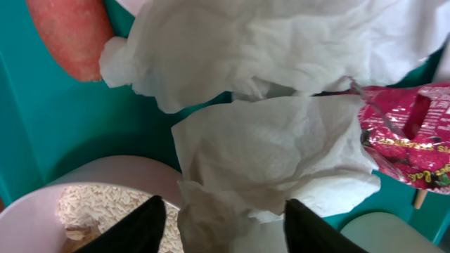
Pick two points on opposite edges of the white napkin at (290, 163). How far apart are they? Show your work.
Real size ≈ 7.5 cm
Edge pixels: (181, 186), (362, 148)
Size in pixels = √((362 − 181)² + (186 − 148)²) = 185 px
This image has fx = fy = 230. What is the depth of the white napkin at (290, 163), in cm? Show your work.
Distance from the camera = focal length × real size / size in pixels = 230 × 7.5 / 185 = 9.3 cm
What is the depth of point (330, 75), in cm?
9.1
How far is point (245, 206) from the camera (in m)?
0.089
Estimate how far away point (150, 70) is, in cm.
9.1
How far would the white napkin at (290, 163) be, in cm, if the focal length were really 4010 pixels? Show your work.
Distance from the camera = focal length × real size / size in pixels = 4010 × 7.5 / 185 = 162.6 cm
